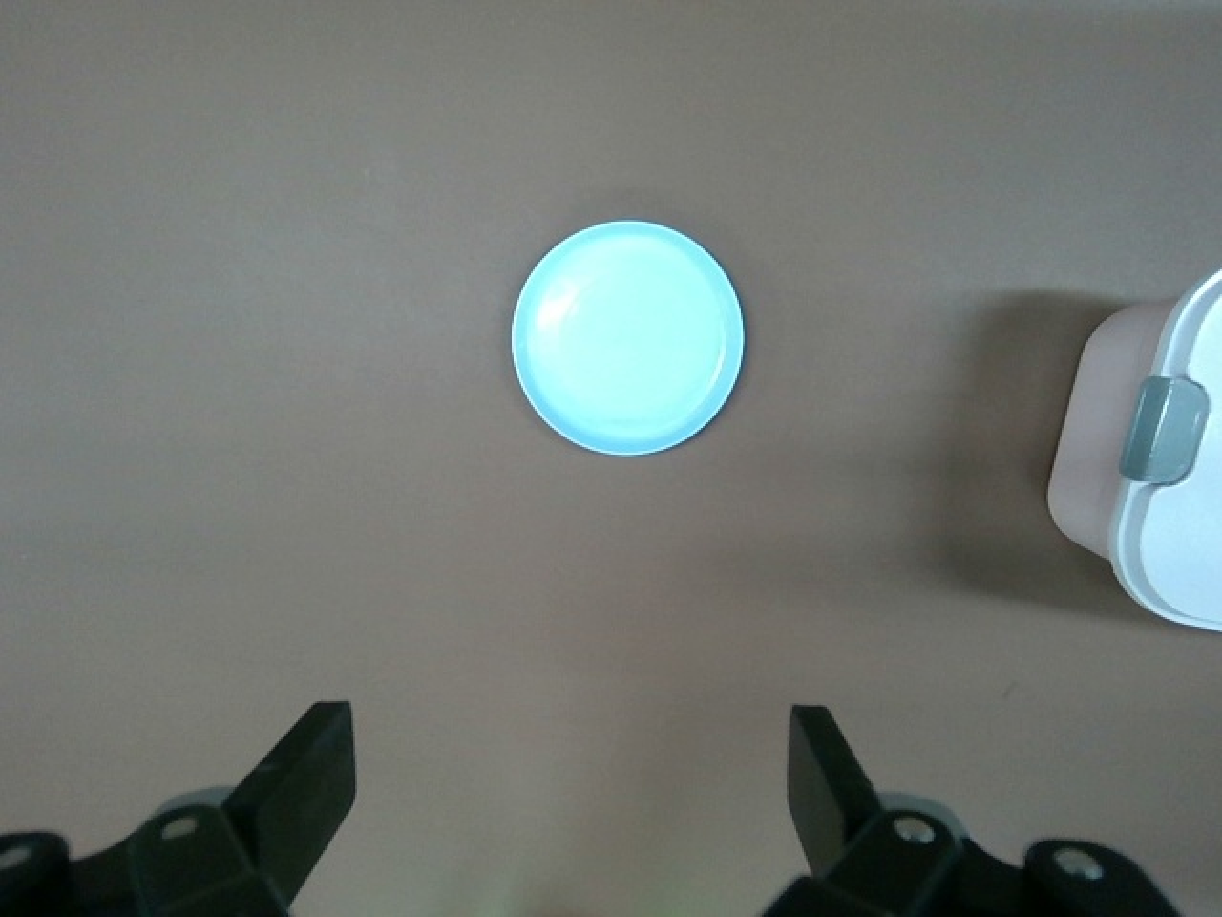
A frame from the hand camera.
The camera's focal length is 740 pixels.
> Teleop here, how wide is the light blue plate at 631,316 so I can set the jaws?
18.6 centimetres
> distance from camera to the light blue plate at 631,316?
60.1 centimetres
